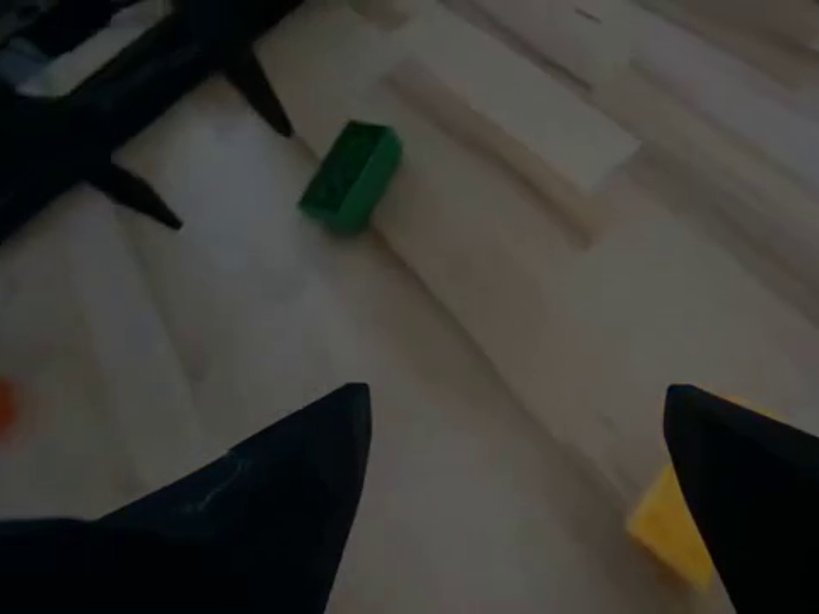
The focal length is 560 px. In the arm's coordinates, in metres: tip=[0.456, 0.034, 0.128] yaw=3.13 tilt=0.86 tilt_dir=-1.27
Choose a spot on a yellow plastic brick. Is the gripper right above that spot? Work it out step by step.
Yellow plastic brick: pixel (669, 510)
Going straight down, the gripper lands at: (609, 491)
Error right in the picture ≈ 0.023 m
Error up in the picture ≈ -0.010 m
Picture right, in the arm's axes = (cos(yaw), sin(yaw)) = (cos(3.13), sin(3.13)) = (-1.000, 0.012)
Picture up, in the arm's axes = (-sin(yaw), cos(yaw)) = (-0.012, -1.000)
Move = error right × picture right + error up × picture up = 0.023 × (-1.000, 0.012) + (-0.010) × (-0.012, -1.000) = (-0.023, 0.010) m
Target = tip + move = (0.456, 0.034) + (-0.023, 0.010) = (0.433, 0.044) m
Length of the move = √((-0.023)² + 0.010²) = 0.025 m
Lined up (within 0.02 m)? 0.025 ≥ 0.02, so no
